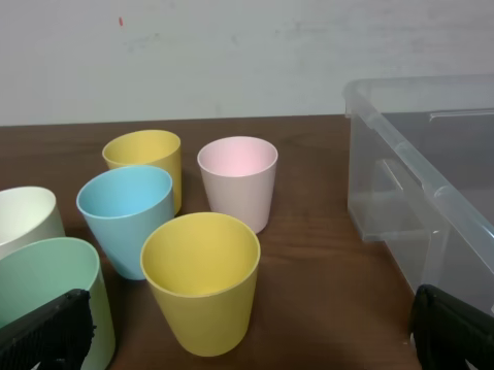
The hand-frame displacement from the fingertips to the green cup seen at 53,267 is 133 millimetres left, 81 millimetres down and 113 millimetres forward.
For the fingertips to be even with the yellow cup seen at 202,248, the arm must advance 135 millimetres.
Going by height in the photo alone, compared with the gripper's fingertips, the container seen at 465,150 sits higher.
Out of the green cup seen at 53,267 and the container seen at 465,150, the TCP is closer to the green cup.
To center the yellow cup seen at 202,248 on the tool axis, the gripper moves 31 millimetres left and 81 millimetres down.
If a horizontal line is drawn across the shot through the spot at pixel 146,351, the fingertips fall above it.
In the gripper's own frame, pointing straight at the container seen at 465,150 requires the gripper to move down.
